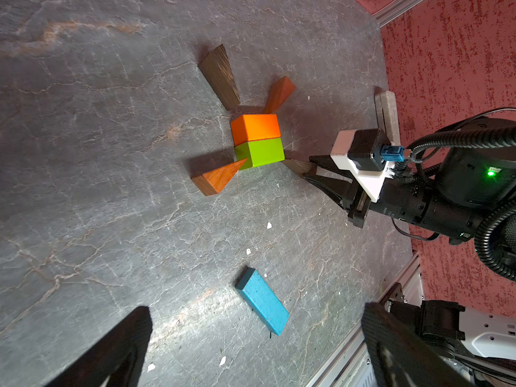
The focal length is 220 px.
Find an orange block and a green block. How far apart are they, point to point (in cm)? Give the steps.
Orange block: at (252, 126), depth ≈ 26.7 cm
Green block: at (262, 152), depth ≈ 27.6 cm
Offset in the image plane ≈ 3.1 cm
Depth offset = 27.6 − 26.7 = 0.9 cm
Straight-line distance = √(offset in the image plane² + depth offset²) = √(3.1² + 0.9²) = 3.2 cm
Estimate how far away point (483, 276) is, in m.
0.631
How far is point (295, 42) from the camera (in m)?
0.393
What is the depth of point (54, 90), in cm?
17.4
